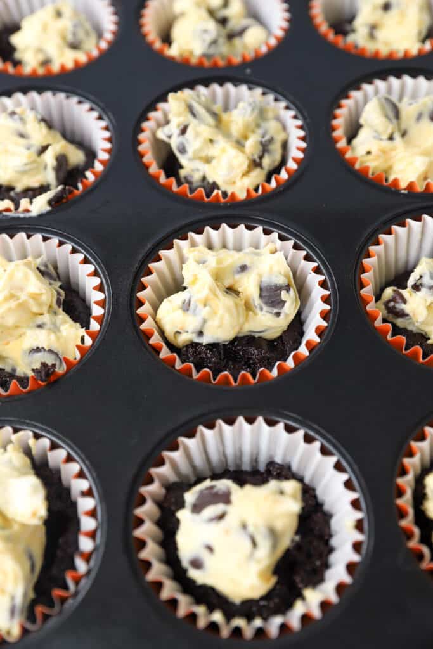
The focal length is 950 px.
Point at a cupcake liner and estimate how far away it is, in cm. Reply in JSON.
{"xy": [252, 456], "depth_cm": 31.8}
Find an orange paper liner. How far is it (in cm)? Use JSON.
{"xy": [226, 375], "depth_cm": 32.1}
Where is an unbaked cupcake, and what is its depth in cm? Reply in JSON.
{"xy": [247, 526], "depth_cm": 27.9}
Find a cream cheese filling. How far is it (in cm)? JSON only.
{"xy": [231, 296], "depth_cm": 32.7}
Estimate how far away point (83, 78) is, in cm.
40.3
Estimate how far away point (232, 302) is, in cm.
32.4
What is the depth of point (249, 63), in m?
0.405
